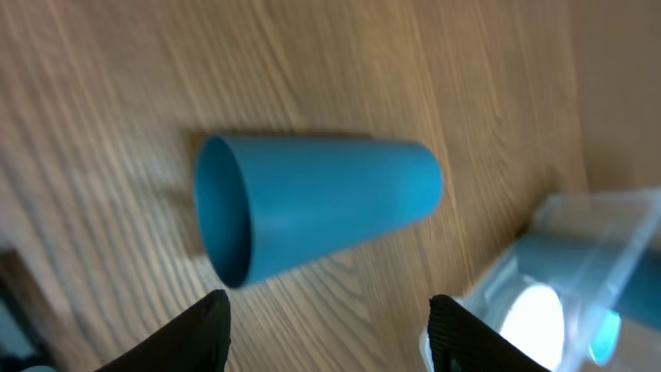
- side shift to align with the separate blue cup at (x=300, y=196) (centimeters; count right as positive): -1.7
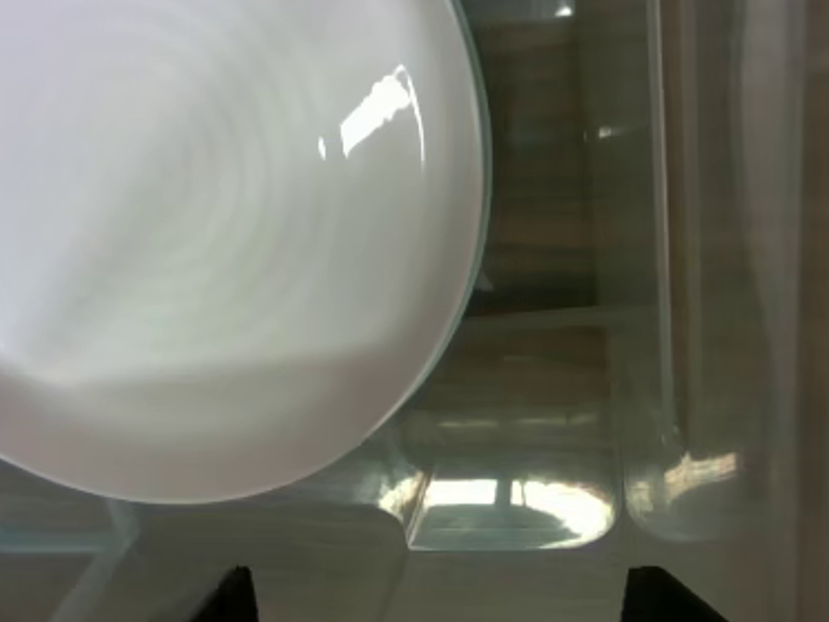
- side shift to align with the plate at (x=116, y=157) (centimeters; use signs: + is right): -8.4
